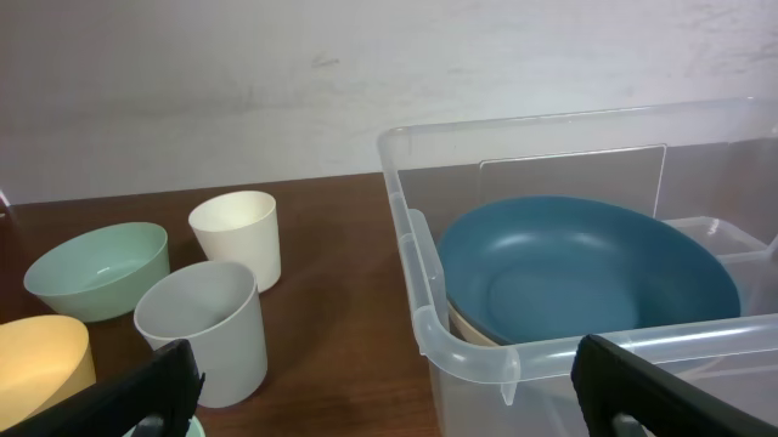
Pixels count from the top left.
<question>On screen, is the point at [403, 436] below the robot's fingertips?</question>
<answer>Yes.</answer>
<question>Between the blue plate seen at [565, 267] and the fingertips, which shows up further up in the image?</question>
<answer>The blue plate seen at [565, 267].</answer>
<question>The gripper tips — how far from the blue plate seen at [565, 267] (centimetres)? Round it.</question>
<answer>30cm.</answer>
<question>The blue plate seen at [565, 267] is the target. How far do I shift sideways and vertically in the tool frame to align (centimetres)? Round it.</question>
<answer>16cm to the right, 12cm down.</answer>
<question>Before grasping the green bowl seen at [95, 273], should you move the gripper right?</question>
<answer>No.</answer>
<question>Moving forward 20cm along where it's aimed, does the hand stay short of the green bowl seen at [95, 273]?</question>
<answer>Yes.</answer>
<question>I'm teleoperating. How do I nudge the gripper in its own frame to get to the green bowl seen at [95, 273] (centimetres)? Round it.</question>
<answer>31cm to the left, 16cm down, 27cm forward.</answer>
